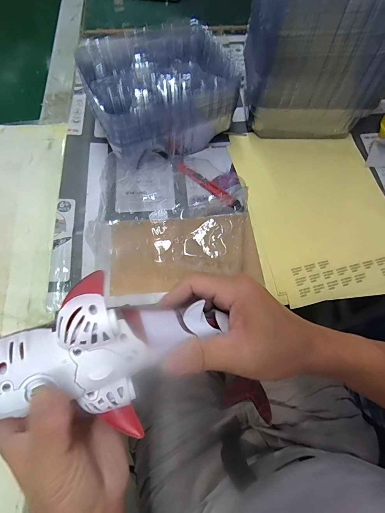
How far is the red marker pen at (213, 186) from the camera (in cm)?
45.2
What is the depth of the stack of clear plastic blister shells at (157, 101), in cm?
45.9
